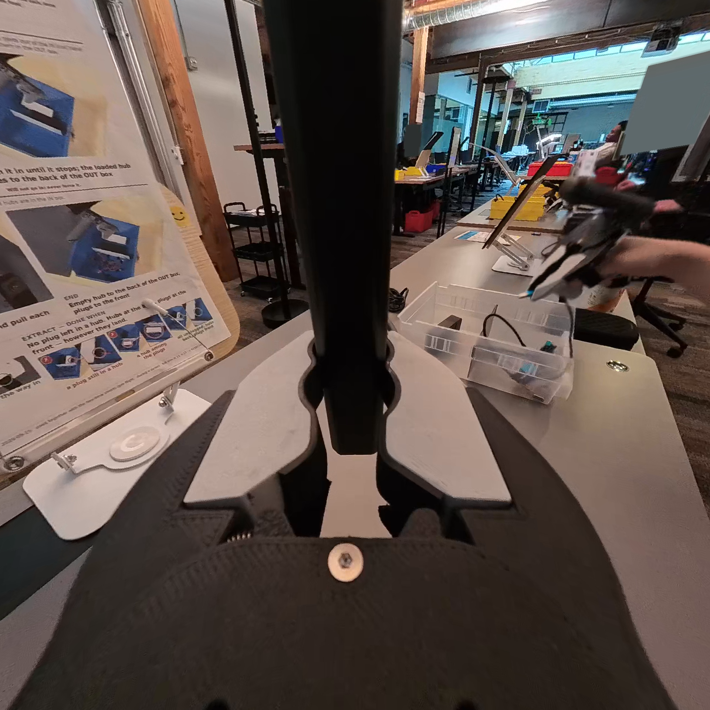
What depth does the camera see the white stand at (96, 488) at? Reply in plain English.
Its depth is about 38.1 cm.
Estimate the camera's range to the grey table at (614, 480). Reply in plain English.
About 38.0 cm from the camera.
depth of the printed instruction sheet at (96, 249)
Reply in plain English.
Estimated at 31.2 cm.
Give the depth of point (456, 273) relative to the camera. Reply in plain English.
112.0 cm, roughly.
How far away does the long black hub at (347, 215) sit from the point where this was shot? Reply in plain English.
It's roughly 6.8 cm from the lens.
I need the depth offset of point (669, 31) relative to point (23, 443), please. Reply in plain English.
by 380.9 cm
